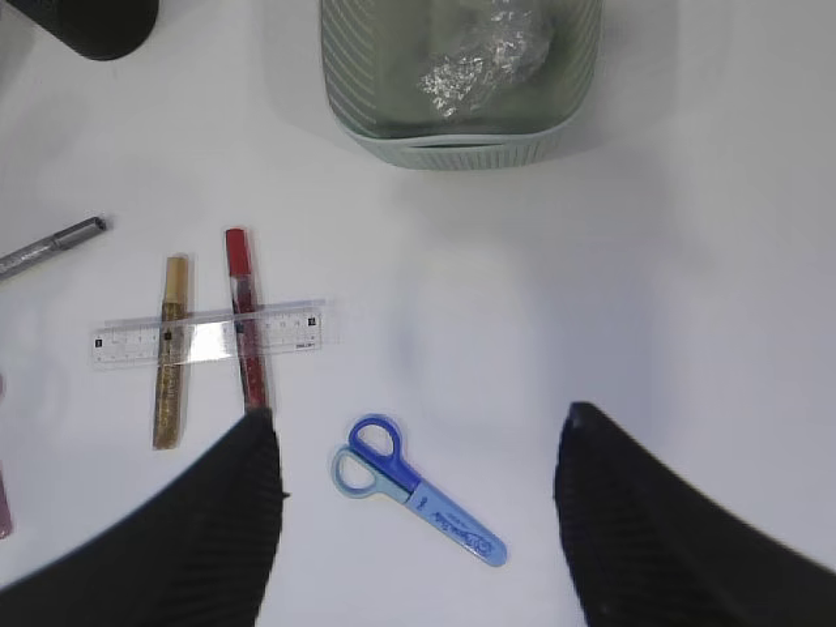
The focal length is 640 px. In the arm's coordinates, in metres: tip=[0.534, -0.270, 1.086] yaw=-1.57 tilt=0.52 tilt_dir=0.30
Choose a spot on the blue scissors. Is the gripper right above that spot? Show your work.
Blue scissors: pixel (396, 480)
Where the gripper would land: (482, 359)
Gap right in the image ≈ -0.054 m
Gap up in the image ≈ -0.076 m
Image right, in the arm's axes = (cos(yaw), sin(yaw)) = (cos(-1.57), sin(-1.57)) = (0.001, -1.000)
Image up, in the arm's axes = (-sin(yaw), cos(yaw)) = (1.000, 0.001)
Move = gap right · image right + gap up · image up = -0.054 · (0.001, -1.000) + (-0.076) · (1.000, 0.001) = (-0.076, 0.054) m
Target = tip + move = (0.534, -0.270) + (-0.076, 0.054) = (0.458, -0.216) m
Distance to move = √((-0.076)² + 0.054²) = 0.093 m
Lined up (within 0.02 m)? 0.093 ≥ 0.02, so no
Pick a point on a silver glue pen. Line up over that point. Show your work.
Silver glue pen: pixel (45, 248)
Where the gripper would land: (482, 359)
Gap right in the image ≈ -0.312 m
Gap up in the image ≈ 0.078 m
Image right, in the arm's axes = (cos(yaw), sin(yaw)) = (cos(-1.57), sin(-1.57)) = (0.001, -1.000)
Image up, in the arm's axes = (-sin(yaw), cos(yaw)) = (1.000, 0.001)
Move = gap right · image right + gap up · image up = -0.312 · (0.001, -1.000) + 0.078 · (1.000, 0.001) = (0.078, 0.312) m
Target = tip + move = (0.534, -0.270) + (0.078, 0.312) = (0.612, 0.042) m
Distance to move = √(0.078² + 0.312²) = 0.322 m
Already lined up (within 0.02 m)? 0.322 ≥ 0.02, so no
